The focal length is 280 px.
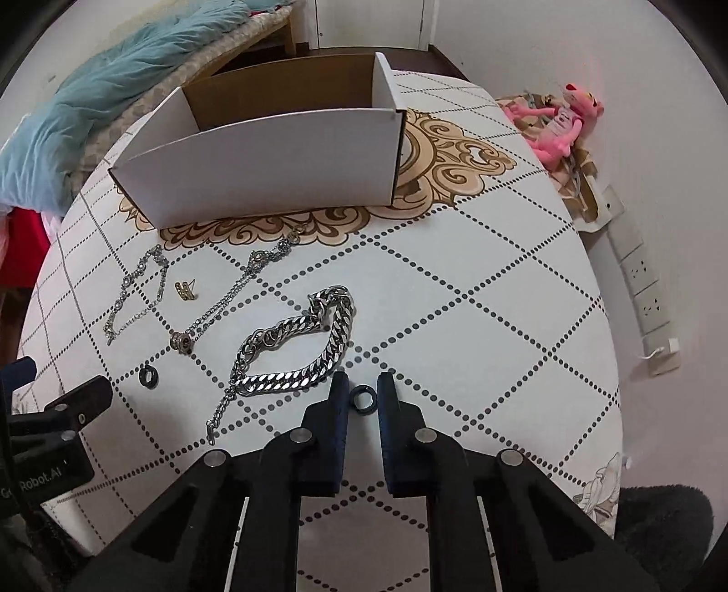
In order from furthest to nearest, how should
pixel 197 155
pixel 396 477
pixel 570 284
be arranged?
pixel 570 284, pixel 197 155, pixel 396 477

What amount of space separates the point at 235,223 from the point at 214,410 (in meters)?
0.119

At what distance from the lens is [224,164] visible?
127 millimetres

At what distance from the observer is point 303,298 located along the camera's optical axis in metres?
0.148

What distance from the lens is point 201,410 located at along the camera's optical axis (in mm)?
123

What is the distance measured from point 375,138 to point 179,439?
0.618 ft

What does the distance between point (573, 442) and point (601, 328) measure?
0.269ft

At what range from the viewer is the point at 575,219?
499 mm

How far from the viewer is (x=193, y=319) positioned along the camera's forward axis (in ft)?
0.467

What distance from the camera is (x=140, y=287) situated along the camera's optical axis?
15.1cm

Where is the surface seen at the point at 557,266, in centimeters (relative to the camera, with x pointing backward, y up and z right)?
(-15.9, 3.0, 13.6)

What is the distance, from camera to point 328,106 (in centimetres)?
20.0

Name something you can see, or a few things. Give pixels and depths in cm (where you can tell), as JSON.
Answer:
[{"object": "dark ring", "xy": [363, 399]}, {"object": "table", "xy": [478, 319], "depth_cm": 14.4}]

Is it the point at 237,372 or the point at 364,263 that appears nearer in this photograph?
the point at 237,372

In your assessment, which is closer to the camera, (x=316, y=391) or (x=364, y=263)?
(x=316, y=391)

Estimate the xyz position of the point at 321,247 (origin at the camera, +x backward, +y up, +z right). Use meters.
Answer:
(-0.161, 0.036, -0.024)

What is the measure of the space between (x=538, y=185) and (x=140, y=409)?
0.338m

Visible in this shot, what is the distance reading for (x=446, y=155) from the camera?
0.656 feet
